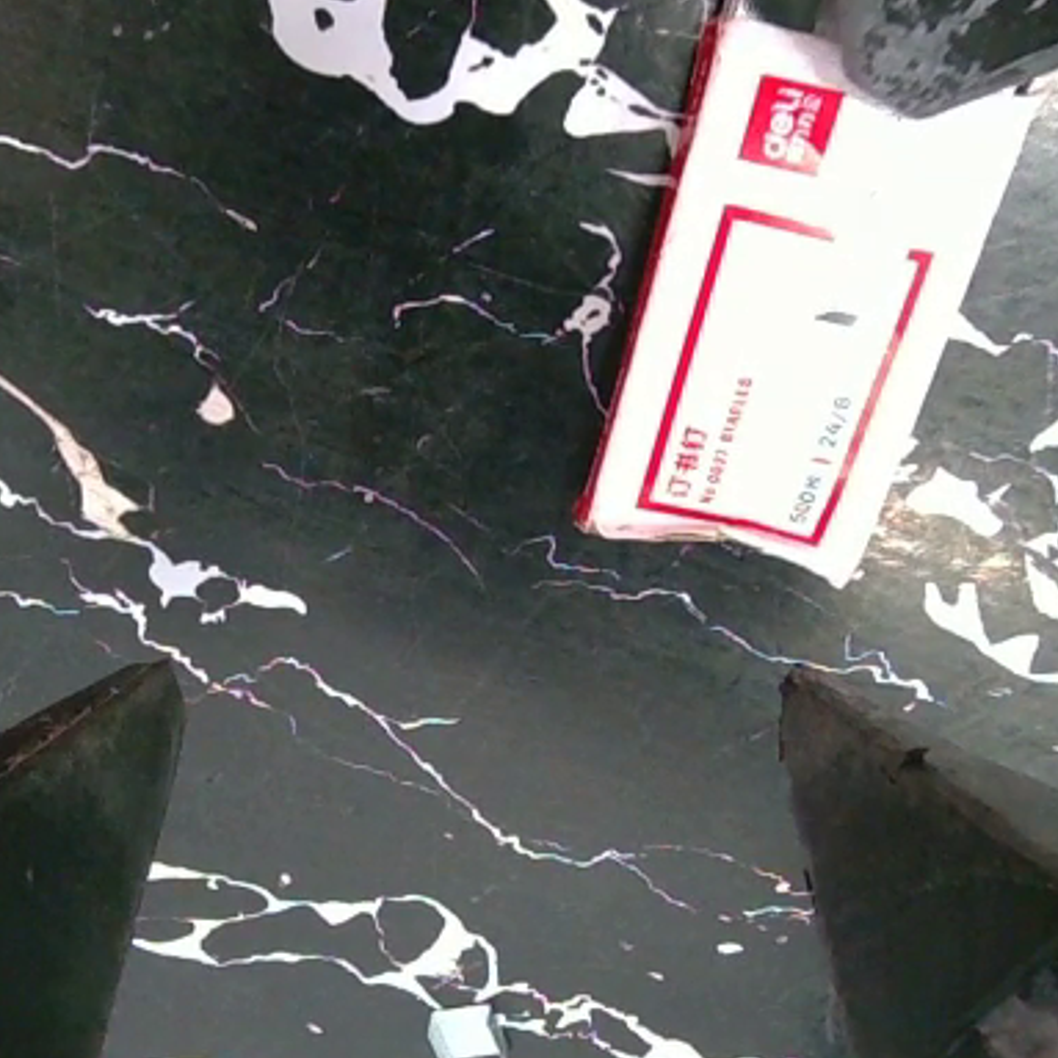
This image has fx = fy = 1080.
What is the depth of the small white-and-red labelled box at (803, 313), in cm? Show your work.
Actual size ≈ 3.9 cm
Endpoints: (650, 269), (939, 352)
Size in the image = √((939 − 650)² + (352 − 269)²) = 301 px
Depth = focal length × actual size / size in the image = 1080 × 3.9 / 301 = 14.0 cm
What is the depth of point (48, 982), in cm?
10.6
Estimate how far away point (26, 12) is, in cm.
14.3
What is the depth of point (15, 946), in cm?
9.9
